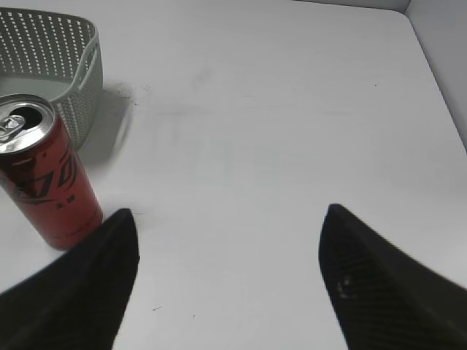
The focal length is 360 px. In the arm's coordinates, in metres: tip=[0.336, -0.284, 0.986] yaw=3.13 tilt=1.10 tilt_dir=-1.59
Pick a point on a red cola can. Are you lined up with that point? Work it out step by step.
Red cola can: at (42, 175)
Going straight down, the gripper lands: below the image
Error right in the image: about -0.118 m
Error up in the image: about 0.085 m
Image right, in the arm's axes = (cos(yaw), sin(yaw)) = (cos(3.13), sin(3.13)) = (-1.000, 0.012)
Image up, in the arm's axes = (-sin(yaw), cos(yaw)) = (-0.012, -1.000)
Move = error right * image right + error up * image up = -0.118 * (-1.000, 0.012) + 0.085 * (-0.012, -1.000) = (0.117, -0.086) m
Target = tip + move = (0.336, -0.284) + (0.117, -0.086) = (0.453, -0.370) m
Distance to move = sqrt(0.117^2 + (-0.086)^2) = 0.145 m
Lined up (within 0.02 m)? 0.145 >= 0.02, so no
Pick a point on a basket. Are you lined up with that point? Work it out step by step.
Basket: at (51, 61)
Going straight down, the gripper lands: below the image
Error right in the image: about -0.218 m
Error up in the image: about 0.329 m
Image right, in the arm's axes = (cos(yaw), sin(yaw)) = (cos(3.13), sin(3.13)) = (-1.000, 0.012)
Image up, in the arm's axes = (-sin(yaw), cos(yaw)) = (-0.012, -1.000)
Move = error right * image right + error up * image up = -0.218 * (-1.000, 0.012) + 0.329 * (-0.012, -1.000) = (0.214, -0.332) m
Target = tip + move = (0.336, -0.284) + (0.214, -0.332) = (0.550, -0.616) m
Distance to move = sqrt(0.214^2 + (-0.332)^2) = 0.395 m
Lined up (within 0.02 m)? 0.395 >= 0.02, so no
